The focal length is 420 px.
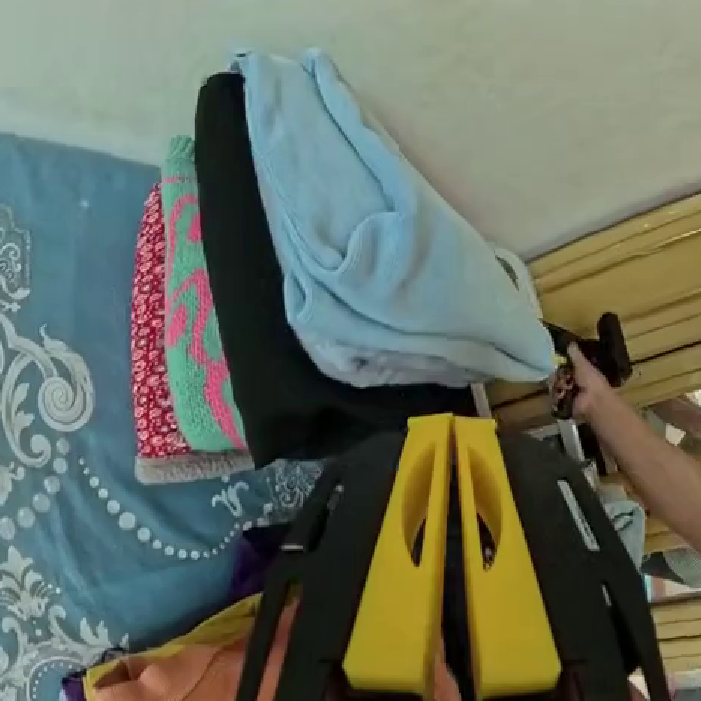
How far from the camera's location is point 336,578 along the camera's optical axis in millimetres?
73

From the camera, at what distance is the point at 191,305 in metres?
0.491

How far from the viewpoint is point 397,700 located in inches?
2.04

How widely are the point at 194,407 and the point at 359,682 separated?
1.489ft

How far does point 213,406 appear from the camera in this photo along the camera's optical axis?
46.4 cm

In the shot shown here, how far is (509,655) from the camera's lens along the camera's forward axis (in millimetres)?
53

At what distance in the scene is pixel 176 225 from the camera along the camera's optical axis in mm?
533

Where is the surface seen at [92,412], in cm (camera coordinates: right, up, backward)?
(-36.9, -6.8, -55.0)

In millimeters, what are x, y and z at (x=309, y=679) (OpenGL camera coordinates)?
(-9, -51, -55)

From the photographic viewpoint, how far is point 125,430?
22.10 inches

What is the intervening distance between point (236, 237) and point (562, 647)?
456mm

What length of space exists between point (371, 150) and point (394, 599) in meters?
0.411

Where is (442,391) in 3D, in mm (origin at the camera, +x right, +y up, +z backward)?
(125, -54, -571)

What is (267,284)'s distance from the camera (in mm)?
425

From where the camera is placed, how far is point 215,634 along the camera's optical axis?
46.5 cm
